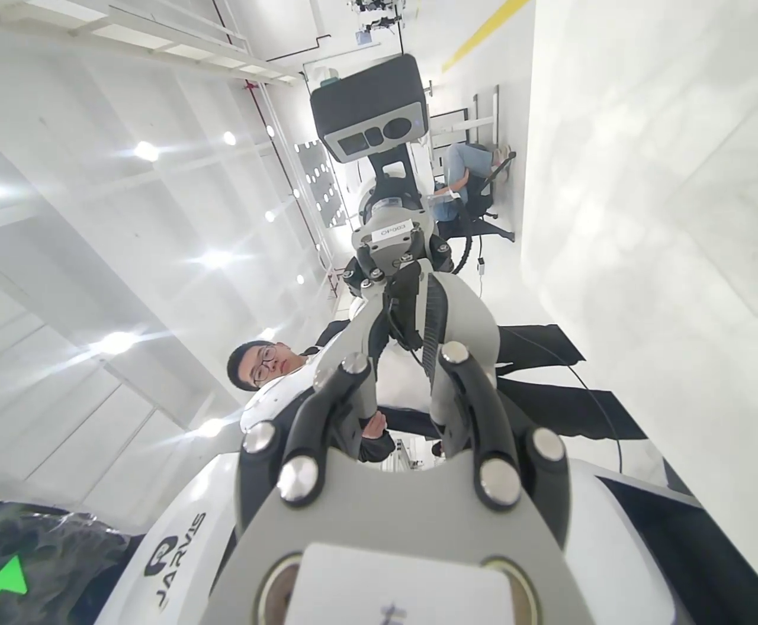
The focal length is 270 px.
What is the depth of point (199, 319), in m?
4.303
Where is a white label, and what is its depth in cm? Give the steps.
Location: (343, 585)
Opposite edges: (296, 584), (508, 584)
Apparent span = 508 - 296 = 212 px
Physical span ≈ 3.7 cm
Distance = focal length × physical span / apparent span = 270 × 3.7 / 212 = 4.7 cm
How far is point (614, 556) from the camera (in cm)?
30.5
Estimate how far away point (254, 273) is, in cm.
528.3
